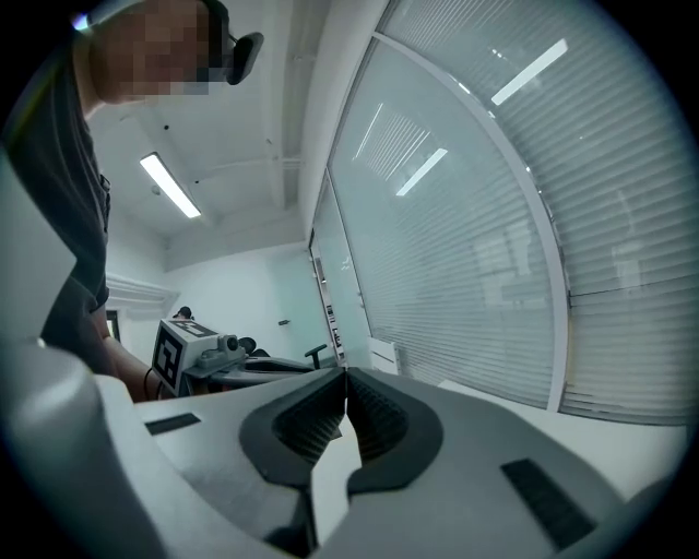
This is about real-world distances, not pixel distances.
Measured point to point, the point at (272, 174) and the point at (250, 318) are 2.48 m apart.
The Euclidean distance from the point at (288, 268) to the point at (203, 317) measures 1.86 m.
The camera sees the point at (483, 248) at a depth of 0.37 m.
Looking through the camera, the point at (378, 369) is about 1.06 m away.
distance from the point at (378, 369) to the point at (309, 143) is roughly 2.51 m
